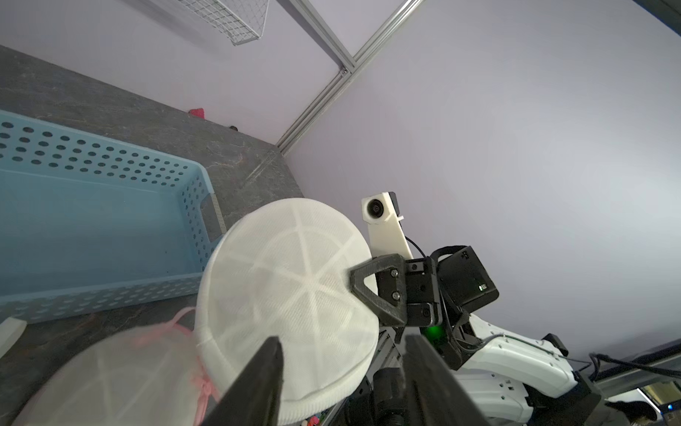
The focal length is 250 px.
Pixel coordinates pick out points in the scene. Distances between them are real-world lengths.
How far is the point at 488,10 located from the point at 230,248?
0.872 metres

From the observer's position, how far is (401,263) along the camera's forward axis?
0.827 ft

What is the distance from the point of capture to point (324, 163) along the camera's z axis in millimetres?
889

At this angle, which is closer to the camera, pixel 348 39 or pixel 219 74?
pixel 219 74

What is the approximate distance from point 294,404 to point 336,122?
2.691 ft

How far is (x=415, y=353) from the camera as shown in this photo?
8.7 centimetres

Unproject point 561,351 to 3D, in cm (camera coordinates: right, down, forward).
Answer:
(33.1, 19.4, 37.9)

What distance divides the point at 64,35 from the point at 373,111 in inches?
27.62

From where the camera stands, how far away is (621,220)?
550mm

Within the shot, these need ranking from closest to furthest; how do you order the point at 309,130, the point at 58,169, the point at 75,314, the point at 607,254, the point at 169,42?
1. the point at 75,314
2. the point at 58,169
3. the point at 169,42
4. the point at 607,254
5. the point at 309,130

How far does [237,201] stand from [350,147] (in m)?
0.414

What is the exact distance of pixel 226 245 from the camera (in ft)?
0.617

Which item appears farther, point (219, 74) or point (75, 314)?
point (219, 74)

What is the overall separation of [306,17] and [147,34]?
336mm

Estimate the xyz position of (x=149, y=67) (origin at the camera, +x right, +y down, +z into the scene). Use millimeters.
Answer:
(-412, -294, 531)

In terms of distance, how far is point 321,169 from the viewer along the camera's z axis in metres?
0.896

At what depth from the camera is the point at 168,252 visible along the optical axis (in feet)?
1.342

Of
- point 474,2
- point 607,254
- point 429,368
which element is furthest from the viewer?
point 474,2

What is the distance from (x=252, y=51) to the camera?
63.0 centimetres

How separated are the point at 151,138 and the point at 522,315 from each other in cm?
93.1

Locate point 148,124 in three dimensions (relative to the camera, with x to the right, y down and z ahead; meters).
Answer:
(-0.406, -0.175, 0.525)

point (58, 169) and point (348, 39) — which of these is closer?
point (58, 169)

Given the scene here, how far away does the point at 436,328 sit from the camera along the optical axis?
1.027 ft
